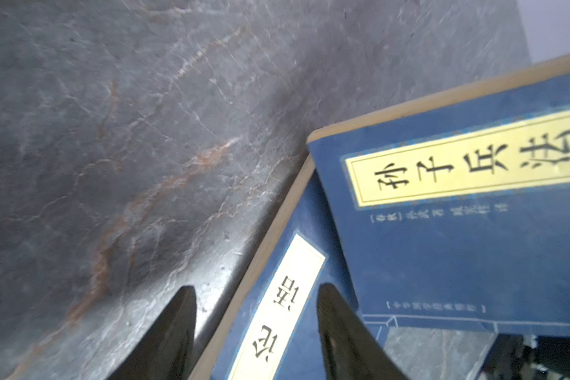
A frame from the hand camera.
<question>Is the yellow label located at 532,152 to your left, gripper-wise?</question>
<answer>no</answer>
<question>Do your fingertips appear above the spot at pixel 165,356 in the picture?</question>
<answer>yes</answer>
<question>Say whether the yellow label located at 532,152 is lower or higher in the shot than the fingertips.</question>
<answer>higher</answer>
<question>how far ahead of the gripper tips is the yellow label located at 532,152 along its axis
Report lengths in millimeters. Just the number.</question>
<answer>27</answer>
